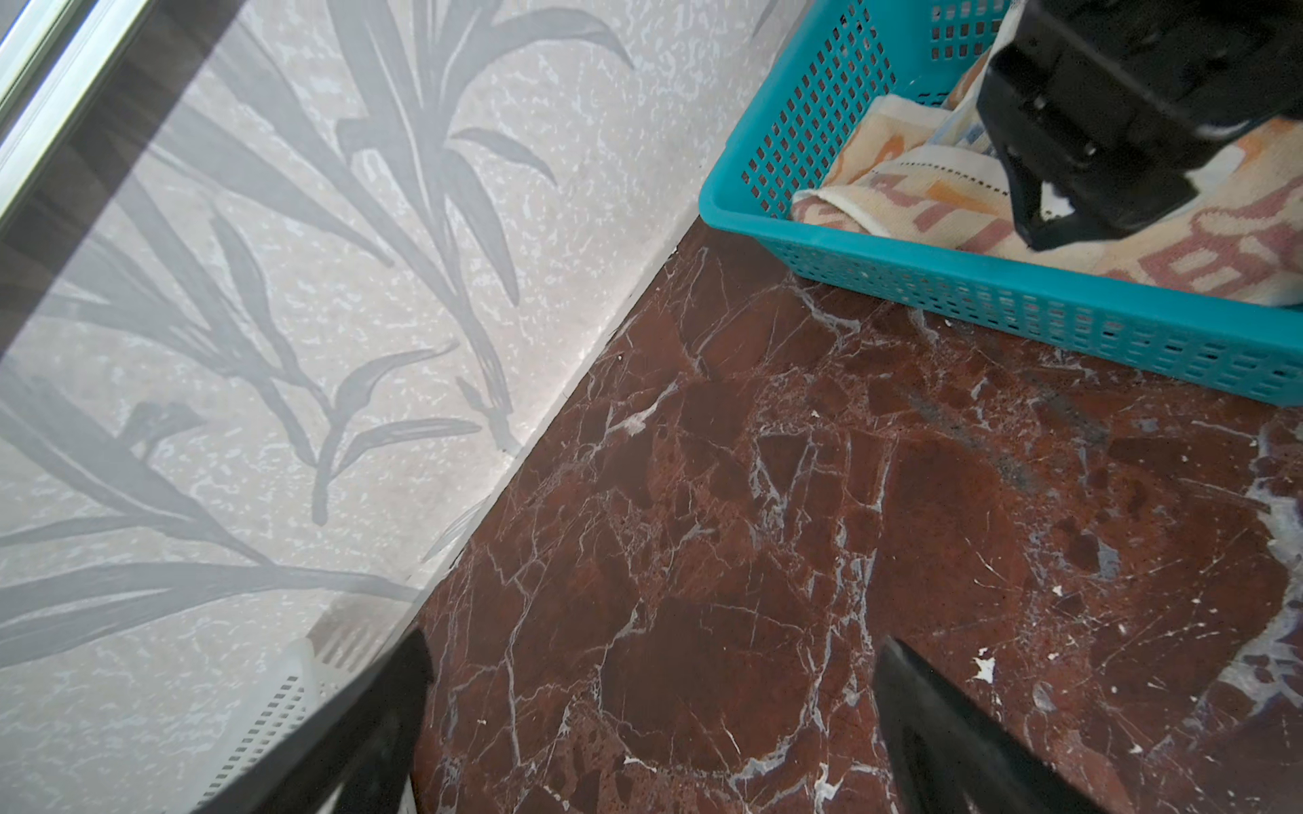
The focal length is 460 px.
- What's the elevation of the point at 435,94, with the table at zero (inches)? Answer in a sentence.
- Relative to the table, the height of the point at 435,94 is 9.3 inches.
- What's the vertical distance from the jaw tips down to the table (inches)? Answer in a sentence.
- To bring its tips level with the table, the hand must descend 9.0 inches.
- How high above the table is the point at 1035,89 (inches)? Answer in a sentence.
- The point at 1035,89 is 7.1 inches above the table.
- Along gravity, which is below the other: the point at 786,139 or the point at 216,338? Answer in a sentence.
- The one that's lower is the point at 786,139.
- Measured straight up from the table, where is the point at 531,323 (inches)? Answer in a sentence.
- Measured up from the table, the point at 531,323 is at 2.4 inches.
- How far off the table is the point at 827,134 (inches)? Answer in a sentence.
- Measured up from the table, the point at 827,134 is at 1.8 inches.
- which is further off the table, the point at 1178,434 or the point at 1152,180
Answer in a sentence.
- Of the point at 1178,434 and the point at 1152,180, the point at 1152,180 is higher.
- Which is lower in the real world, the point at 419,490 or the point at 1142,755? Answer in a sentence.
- The one that's lower is the point at 1142,755.
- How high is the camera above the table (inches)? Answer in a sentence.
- The camera is 12.5 inches above the table.
